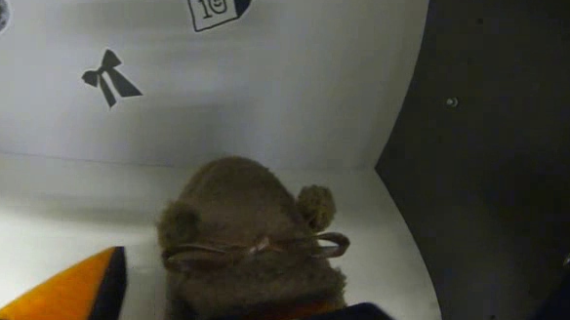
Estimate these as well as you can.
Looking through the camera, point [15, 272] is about 132 mm away.
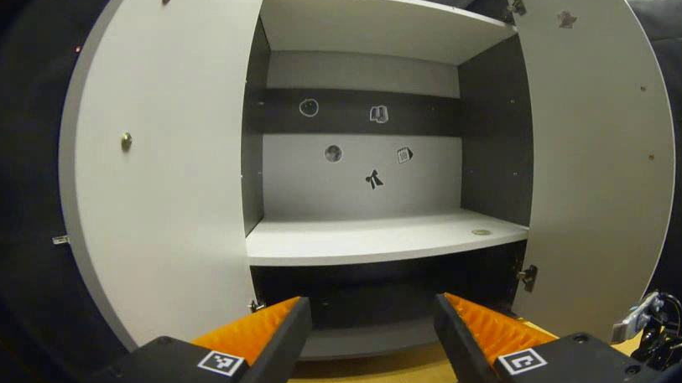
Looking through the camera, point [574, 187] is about 287 mm away.
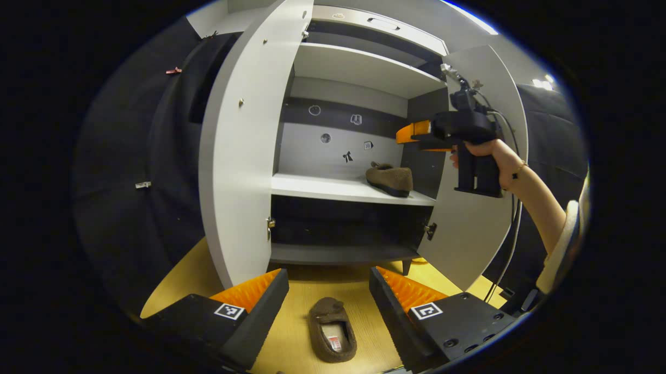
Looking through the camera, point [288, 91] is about 507 mm away.
